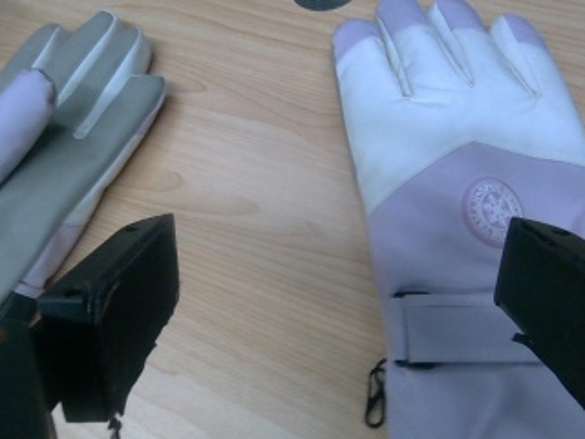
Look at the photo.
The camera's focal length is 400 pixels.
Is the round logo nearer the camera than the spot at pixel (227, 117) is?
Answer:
Yes.
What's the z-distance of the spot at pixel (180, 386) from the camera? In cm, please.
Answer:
Approximately 19.9 centimetres.
